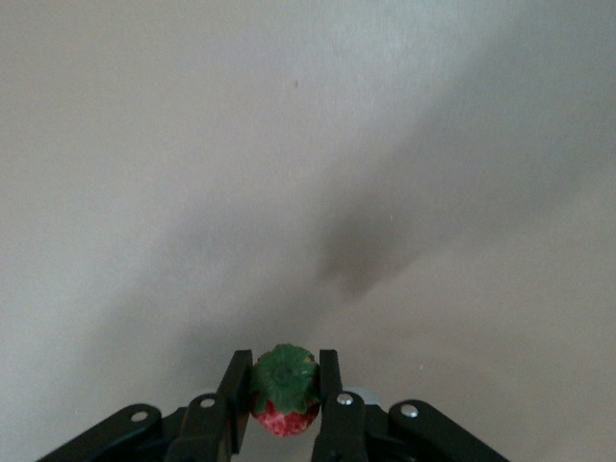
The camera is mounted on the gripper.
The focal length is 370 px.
How far does the camera sit from pixel column 269, row 46 (cm)? Don't use digits.
nineteen centimetres
How much farther off is pixel column 365, row 387 than pixel column 526, row 34 (cm)? Don't use digits.
five centimetres
How far off is pixel column 90, row 148 from whoever took this picture (cm)? Don't use digits.
twenty-one centimetres
